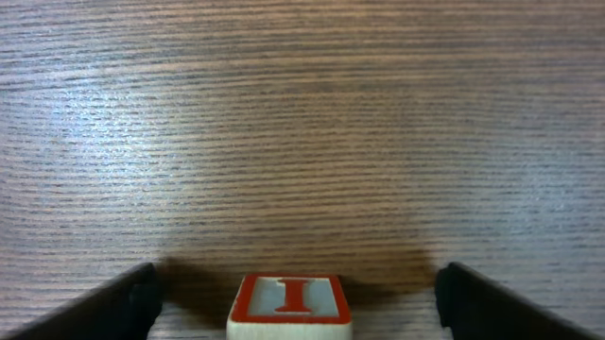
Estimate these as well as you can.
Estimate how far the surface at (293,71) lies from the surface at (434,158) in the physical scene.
about 5.3 cm

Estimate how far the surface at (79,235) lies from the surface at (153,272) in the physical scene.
about 3.0 cm

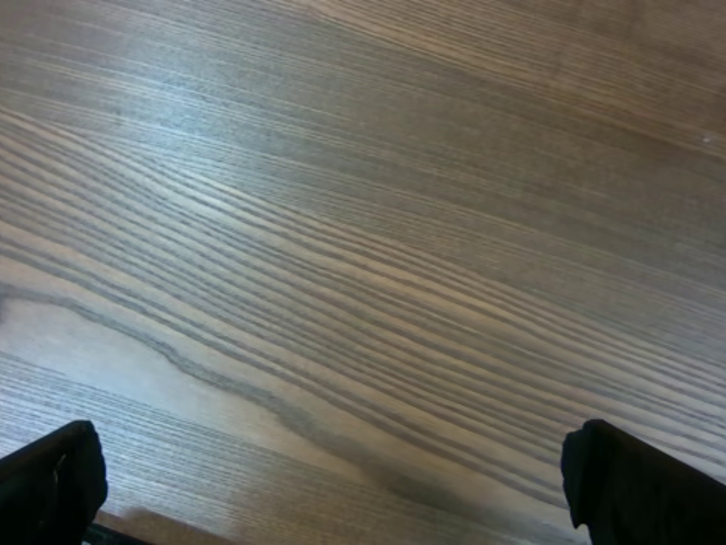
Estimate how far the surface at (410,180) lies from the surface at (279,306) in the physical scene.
about 11.7 cm

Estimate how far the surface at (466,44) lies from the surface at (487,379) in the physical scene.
about 21.5 cm

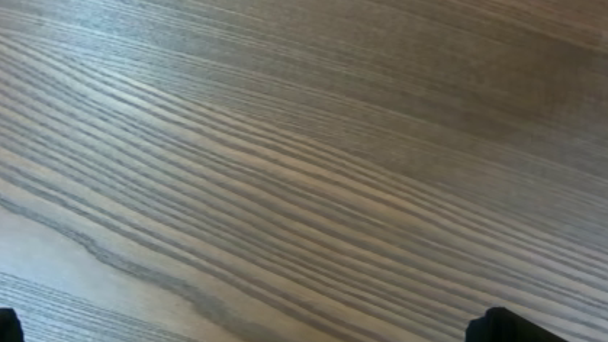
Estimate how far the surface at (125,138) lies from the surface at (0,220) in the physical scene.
about 10.3 cm

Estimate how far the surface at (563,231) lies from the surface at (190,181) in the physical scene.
about 24.8 cm

